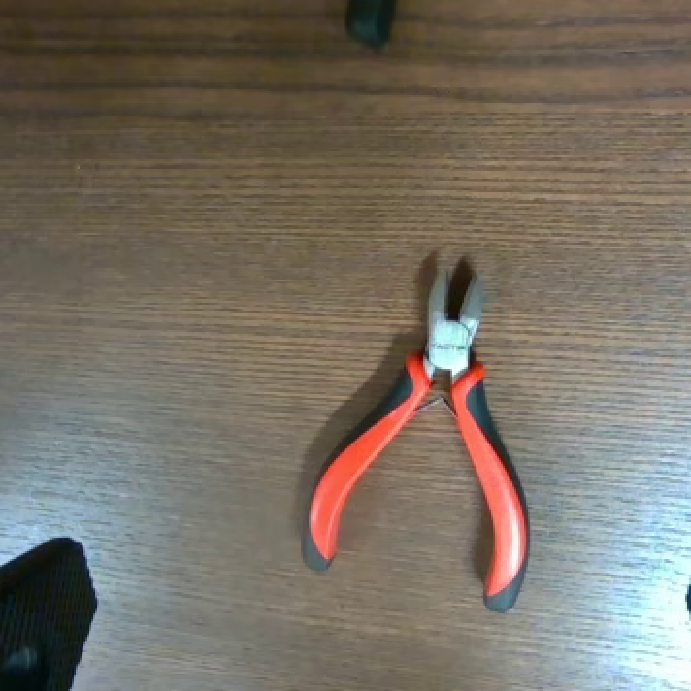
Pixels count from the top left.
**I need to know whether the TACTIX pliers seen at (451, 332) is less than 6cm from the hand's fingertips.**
No

